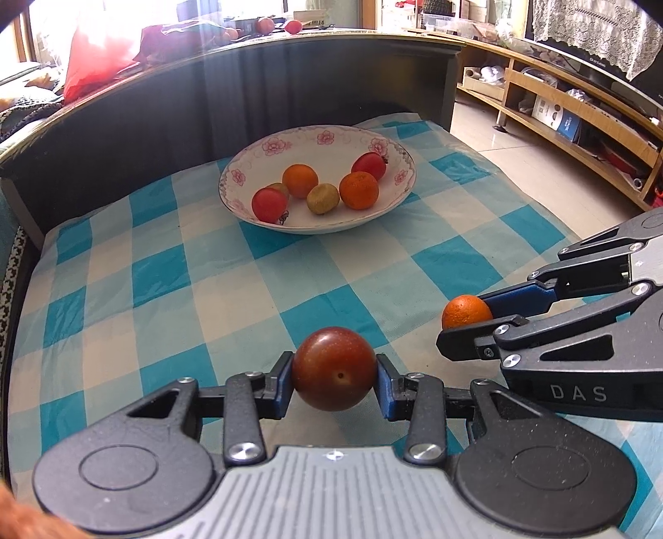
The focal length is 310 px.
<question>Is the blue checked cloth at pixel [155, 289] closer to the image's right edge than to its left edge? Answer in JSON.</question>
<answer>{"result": "no"}</answer>
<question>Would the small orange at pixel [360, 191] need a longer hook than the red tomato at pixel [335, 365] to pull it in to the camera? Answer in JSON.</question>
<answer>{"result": "yes"}</answer>
